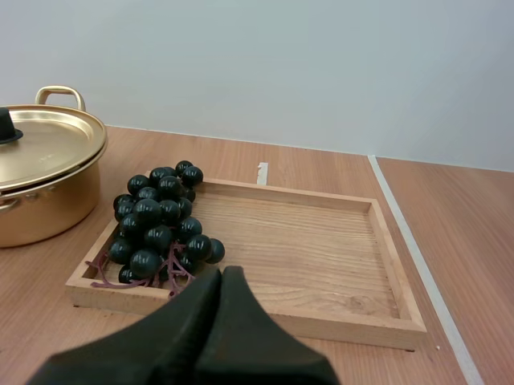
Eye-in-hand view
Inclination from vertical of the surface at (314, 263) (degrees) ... 90
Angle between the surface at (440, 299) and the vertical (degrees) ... 90
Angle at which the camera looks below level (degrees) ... 35
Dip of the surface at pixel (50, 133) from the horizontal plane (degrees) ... 11
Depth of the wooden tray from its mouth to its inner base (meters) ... 0.016
